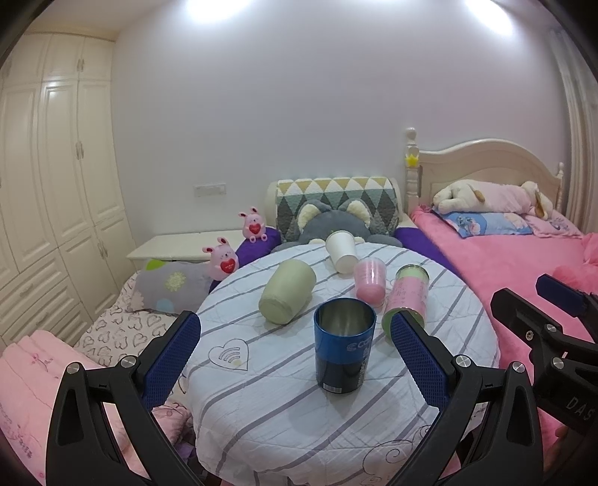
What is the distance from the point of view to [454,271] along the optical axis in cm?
68.1

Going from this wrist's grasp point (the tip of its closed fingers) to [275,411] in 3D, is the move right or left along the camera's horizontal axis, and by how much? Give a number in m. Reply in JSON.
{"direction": "left", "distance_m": 0.021}

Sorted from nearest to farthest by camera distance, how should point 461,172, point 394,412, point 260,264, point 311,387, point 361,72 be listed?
point 394,412 → point 311,387 → point 260,264 → point 361,72 → point 461,172

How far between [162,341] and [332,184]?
47.97 inches

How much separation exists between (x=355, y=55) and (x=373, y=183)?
78.1 cm

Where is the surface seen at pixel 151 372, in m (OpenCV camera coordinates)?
(-0.050, 0.044, 0.060)

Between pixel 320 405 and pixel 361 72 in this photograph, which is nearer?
pixel 320 405

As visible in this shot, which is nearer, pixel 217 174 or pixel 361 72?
pixel 361 72

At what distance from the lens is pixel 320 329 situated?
8.13 inches

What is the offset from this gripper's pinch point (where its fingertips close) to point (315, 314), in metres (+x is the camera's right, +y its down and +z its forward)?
(0.022, 0.035, 0.095)

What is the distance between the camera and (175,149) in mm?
1340

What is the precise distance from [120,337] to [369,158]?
1.65 metres

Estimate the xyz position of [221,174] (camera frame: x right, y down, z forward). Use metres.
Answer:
(-0.467, -0.456, 1.381)

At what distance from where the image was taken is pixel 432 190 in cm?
118.6

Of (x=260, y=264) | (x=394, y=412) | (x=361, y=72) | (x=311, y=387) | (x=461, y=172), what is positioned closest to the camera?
(x=394, y=412)

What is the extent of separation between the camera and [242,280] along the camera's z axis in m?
0.49

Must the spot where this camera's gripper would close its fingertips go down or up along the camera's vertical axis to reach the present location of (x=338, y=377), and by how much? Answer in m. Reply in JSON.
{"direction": "down", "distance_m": 0.107}

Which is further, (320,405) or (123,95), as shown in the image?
(123,95)

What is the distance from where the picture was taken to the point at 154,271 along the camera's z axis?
3.680 ft

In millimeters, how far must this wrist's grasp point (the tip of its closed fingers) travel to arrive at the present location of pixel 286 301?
220

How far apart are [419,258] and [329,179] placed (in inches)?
33.04

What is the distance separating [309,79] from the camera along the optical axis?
105.5 centimetres

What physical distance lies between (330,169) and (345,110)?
0.36 meters

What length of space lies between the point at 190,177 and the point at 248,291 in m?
1.27

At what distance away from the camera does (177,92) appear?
3.804ft

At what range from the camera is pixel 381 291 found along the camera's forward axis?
1.187 ft

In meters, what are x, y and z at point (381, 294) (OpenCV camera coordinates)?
(0.146, 0.081, 0.363)
